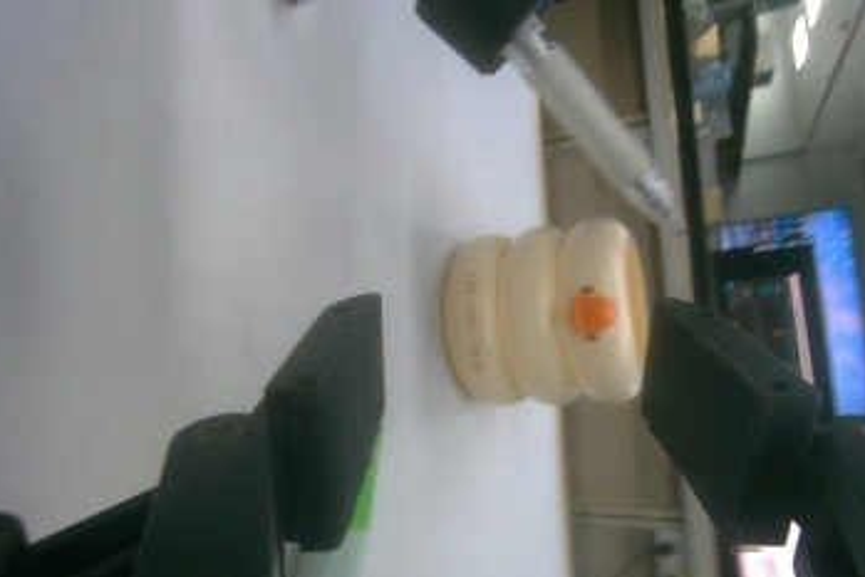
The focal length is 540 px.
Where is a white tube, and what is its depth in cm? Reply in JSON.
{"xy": [563, 87], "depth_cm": 13.2}
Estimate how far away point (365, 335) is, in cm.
9.1
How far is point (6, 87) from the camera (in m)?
0.119
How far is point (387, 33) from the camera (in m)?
0.274
